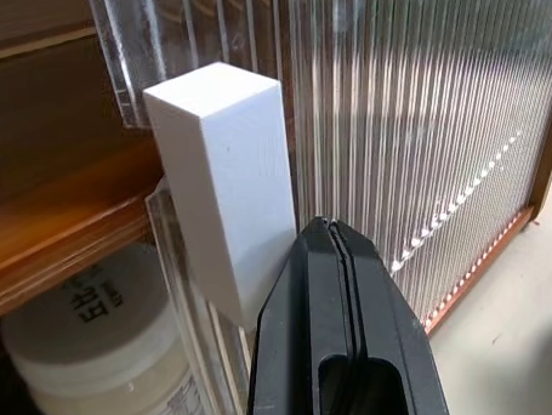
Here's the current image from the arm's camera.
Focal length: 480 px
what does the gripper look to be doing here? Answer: Probably opening or closing a ribbed clear door
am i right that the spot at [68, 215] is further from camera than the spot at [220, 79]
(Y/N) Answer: Y
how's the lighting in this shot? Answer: Bright on the right, darker inside the shelf on the left
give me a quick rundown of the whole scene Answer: A black gripper reaches up from the bottom of the frame, right by a white rectangular block at the edge of a clear ribbed panel. On the left there's a brown wooden shelf with a white-lidded container below it. A pale floor shows on the right.
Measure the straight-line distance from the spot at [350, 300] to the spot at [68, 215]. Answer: They're about 0.069m apart.
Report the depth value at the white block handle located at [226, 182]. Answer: The white block handle located at [226, 182] sits about 0.079m away.
